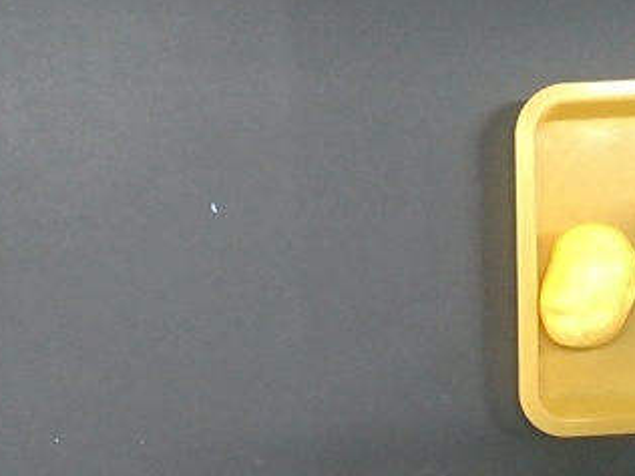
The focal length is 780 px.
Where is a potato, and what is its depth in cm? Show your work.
Pixel: (593, 274)
Edges: (572, 345), (607, 226)
Span in pixels = √((607 − 572)² + (345 − 226)²) = 124 px
Real span ≈ 8.8 cm
Depth = focal length × real span ÷ span in pixels = 780 × 8.8 ÷ 124 = 55.4 cm
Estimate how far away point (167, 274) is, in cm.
60.1
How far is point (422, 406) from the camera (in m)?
0.61
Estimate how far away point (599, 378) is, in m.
0.61
